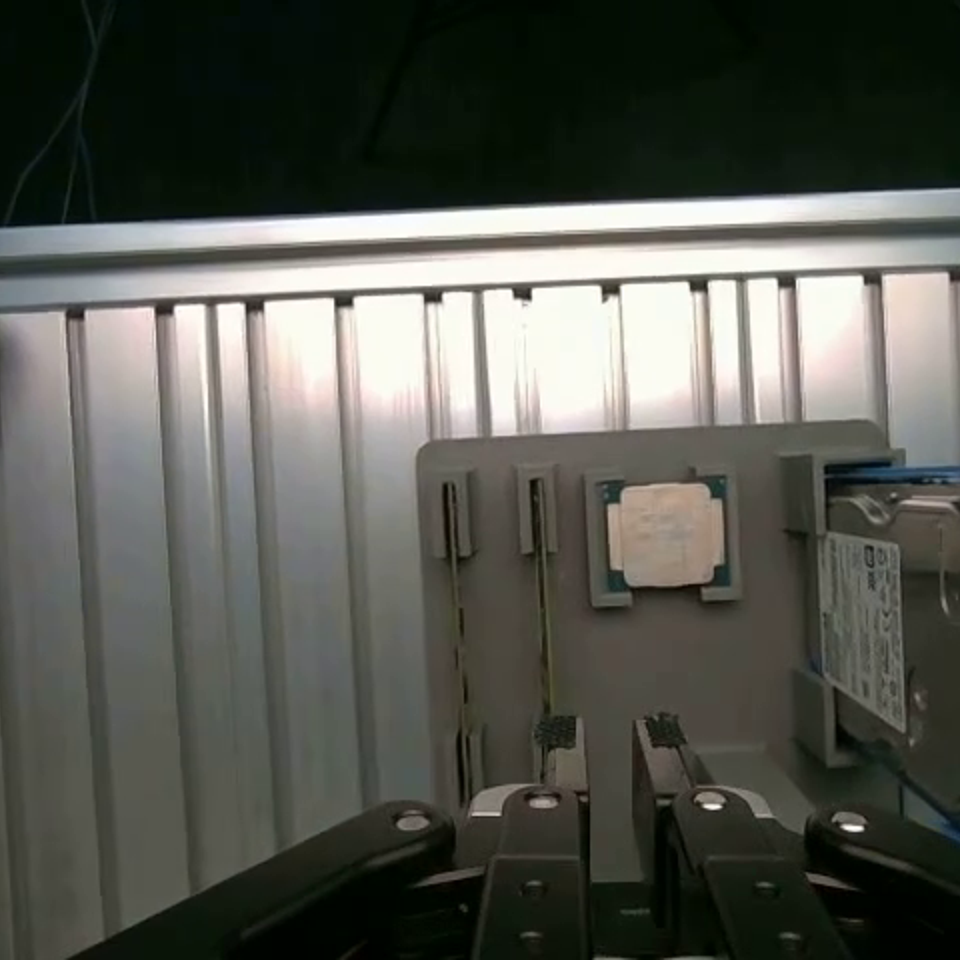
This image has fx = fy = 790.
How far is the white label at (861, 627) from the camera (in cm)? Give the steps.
Actual size ≈ 6.2 cm
Edges: (858, 537), (864, 707)
Size in the image = sqrt((864 - 858)^2 + (707 - 537)^2) = 170 px
Depth = focal length * actual size / size in the image = 790 * 6.2 / 170 = 28.8 cm
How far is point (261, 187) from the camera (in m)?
1.116
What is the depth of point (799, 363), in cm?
35.4
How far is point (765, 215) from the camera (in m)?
0.352
